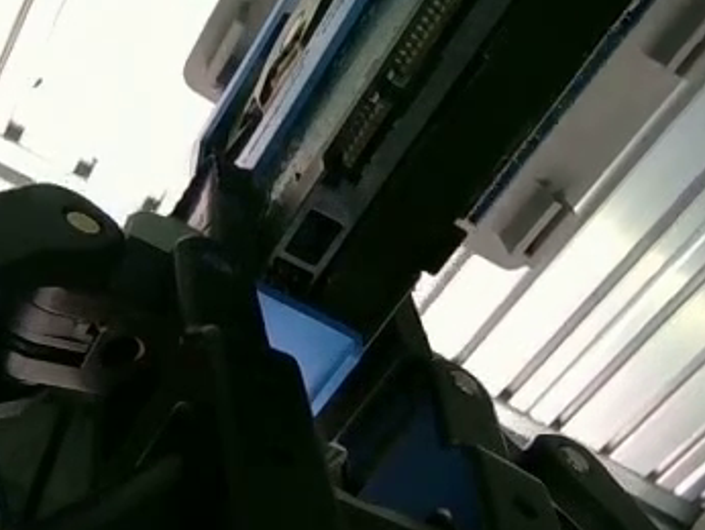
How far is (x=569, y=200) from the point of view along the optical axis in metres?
0.435

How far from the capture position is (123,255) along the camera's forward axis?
0.108 m

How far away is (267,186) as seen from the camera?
143 millimetres

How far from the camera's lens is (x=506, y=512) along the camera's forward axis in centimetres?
9.4

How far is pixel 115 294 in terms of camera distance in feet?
0.346

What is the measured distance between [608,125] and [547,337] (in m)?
0.129

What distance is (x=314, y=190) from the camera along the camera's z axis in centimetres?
12.3

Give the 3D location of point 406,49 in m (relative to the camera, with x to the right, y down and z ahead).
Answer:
(0.007, -0.030, 0.118)

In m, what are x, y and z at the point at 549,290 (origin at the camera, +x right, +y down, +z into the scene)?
(0.108, 0.015, 0.468)

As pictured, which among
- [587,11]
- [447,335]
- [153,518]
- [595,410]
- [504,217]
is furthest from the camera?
[595,410]

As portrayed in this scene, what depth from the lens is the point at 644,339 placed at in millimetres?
489

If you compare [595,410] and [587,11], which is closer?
[587,11]

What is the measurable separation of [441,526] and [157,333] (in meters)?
0.045

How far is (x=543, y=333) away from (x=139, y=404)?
0.400 meters

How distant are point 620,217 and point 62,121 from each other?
29.7 cm

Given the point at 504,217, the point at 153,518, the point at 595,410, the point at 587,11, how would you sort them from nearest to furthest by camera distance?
the point at 153,518, the point at 587,11, the point at 504,217, the point at 595,410

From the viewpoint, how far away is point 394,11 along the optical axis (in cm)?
12.3

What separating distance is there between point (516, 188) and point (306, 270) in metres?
0.317

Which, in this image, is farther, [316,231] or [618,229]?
[618,229]

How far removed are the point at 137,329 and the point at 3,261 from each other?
0.074 feet

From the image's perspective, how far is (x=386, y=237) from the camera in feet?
0.404

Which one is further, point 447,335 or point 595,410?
point 595,410

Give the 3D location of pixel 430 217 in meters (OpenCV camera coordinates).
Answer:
(0.011, -0.007, 0.122)
